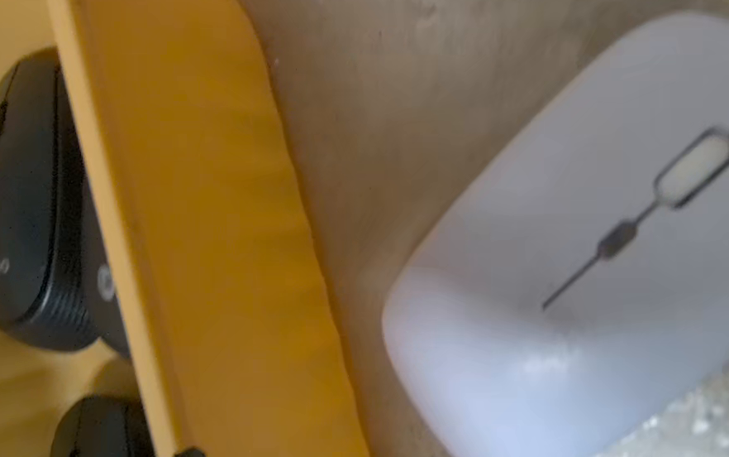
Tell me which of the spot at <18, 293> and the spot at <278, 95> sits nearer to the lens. The spot at <278, 95>.
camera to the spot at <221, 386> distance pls 0.125 m.
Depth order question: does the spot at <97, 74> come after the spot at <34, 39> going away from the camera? No.
